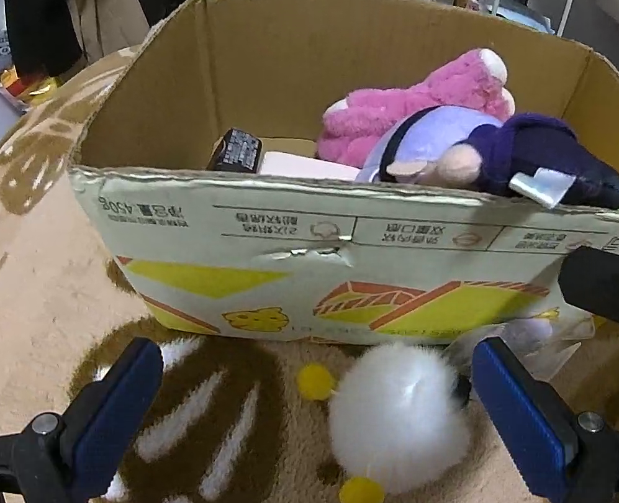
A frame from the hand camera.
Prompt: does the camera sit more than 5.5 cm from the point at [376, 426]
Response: Yes.

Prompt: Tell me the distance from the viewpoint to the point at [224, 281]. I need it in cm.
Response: It's roughly 12.8 cm from the lens.

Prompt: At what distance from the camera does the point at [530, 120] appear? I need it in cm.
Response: Around 9.5 cm.

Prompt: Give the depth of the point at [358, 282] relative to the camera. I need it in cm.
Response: Somewhere near 12.4 cm.

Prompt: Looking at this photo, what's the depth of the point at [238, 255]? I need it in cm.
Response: The point at [238, 255] sits about 11.3 cm away.

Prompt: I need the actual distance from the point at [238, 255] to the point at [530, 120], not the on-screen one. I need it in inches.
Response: About 3.8 in, straight-line.

